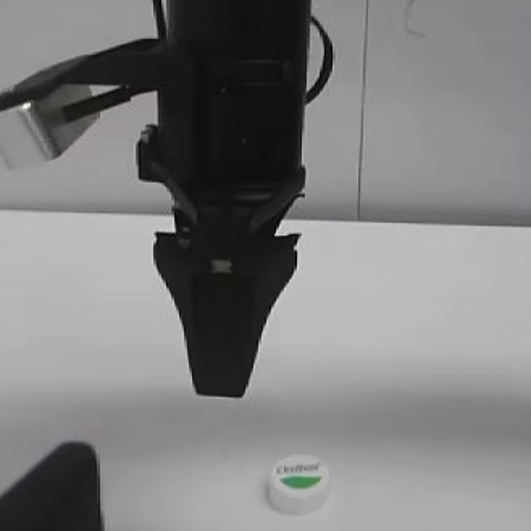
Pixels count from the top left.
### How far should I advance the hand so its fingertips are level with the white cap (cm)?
24.0 centimetres

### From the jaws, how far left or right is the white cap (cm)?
left 0.9 centimetres

